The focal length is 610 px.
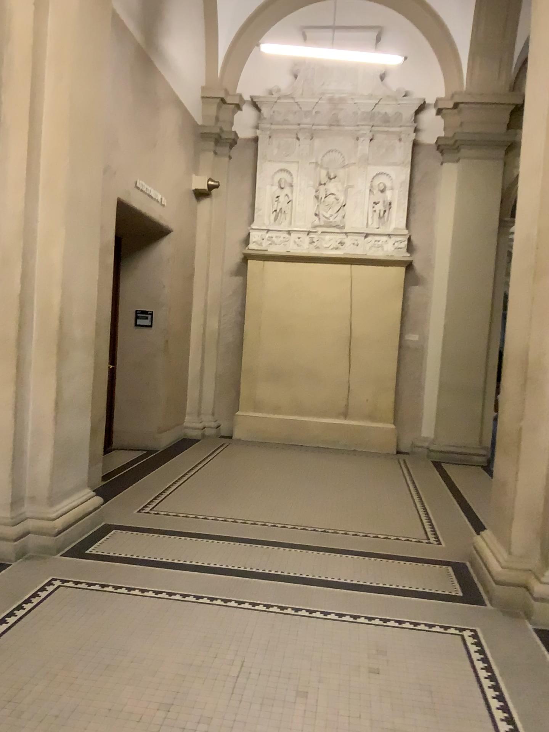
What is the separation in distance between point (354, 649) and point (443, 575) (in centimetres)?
124

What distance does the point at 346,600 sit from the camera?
3.49 metres

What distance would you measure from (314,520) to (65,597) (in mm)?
2081

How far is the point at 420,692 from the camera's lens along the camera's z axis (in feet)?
8.63

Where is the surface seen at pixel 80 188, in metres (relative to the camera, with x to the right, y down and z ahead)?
(-1.30, -1.17, 4.07)

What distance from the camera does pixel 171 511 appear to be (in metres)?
4.82

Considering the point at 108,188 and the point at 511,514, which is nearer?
the point at 511,514

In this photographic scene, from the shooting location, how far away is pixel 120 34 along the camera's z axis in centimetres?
467

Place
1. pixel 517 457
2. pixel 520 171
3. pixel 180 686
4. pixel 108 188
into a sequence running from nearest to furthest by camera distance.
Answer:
pixel 180 686 < pixel 517 457 < pixel 520 171 < pixel 108 188

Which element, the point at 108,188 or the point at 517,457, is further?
the point at 108,188

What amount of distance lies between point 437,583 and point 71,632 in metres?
2.18

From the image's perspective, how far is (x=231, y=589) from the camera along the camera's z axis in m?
3.55

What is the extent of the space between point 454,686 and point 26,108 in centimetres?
395

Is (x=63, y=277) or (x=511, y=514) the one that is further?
(x=63, y=277)

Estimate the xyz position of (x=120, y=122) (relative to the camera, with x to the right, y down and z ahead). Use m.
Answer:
(-1.19, -1.84, 4.67)

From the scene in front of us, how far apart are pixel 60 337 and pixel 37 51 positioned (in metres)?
1.79

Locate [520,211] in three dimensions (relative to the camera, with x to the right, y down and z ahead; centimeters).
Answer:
(155, -96, 387)

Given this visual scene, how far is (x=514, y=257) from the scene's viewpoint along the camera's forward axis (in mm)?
3945

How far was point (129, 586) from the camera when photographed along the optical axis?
349 cm

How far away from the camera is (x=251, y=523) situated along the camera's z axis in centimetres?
468

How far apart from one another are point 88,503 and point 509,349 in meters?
3.15

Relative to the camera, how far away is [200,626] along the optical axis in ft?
10.1

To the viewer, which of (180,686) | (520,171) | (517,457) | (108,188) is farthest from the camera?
(108,188)
